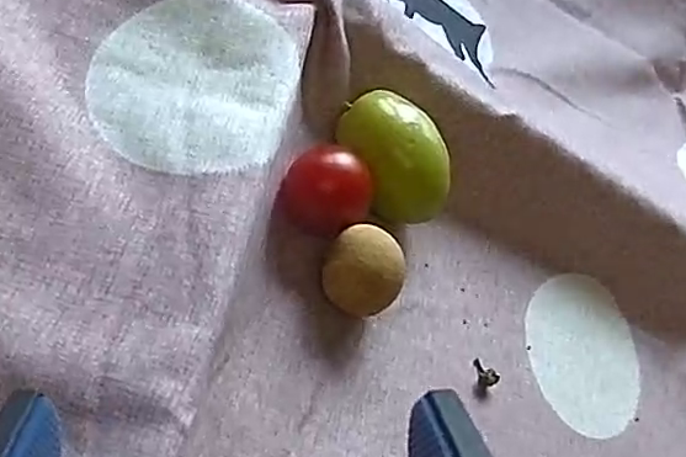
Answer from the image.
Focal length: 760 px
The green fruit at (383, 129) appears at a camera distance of 241 millimetres.
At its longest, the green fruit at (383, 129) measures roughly 47 millimetres.
